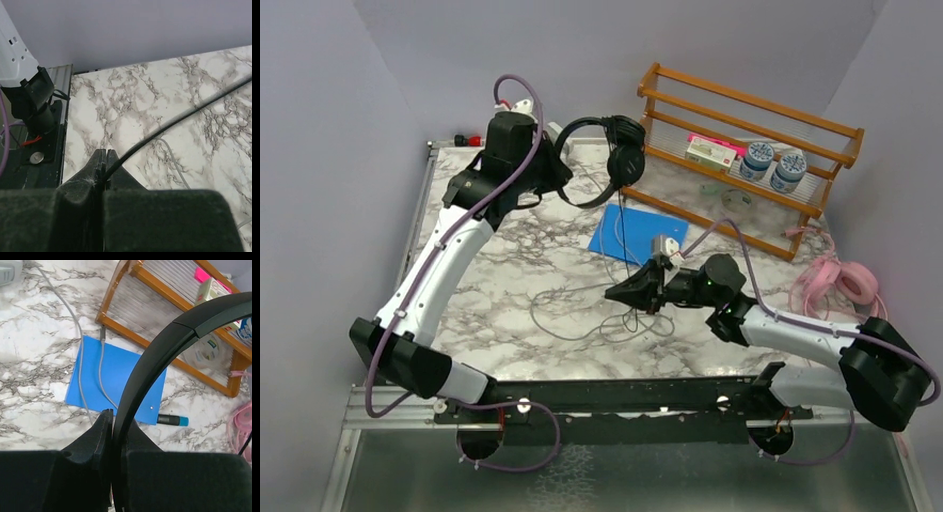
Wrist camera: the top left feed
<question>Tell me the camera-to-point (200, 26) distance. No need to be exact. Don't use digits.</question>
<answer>Sixty-four centimetres</answer>
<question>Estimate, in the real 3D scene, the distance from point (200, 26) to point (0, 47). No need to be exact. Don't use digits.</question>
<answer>Fifty-seven centimetres</answer>
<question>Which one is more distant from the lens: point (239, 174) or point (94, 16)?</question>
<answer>Point (94, 16)</answer>
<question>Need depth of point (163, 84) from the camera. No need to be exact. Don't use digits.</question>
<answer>Fifty-six centimetres</answer>
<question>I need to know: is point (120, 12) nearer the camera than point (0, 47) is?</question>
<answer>Nope</answer>
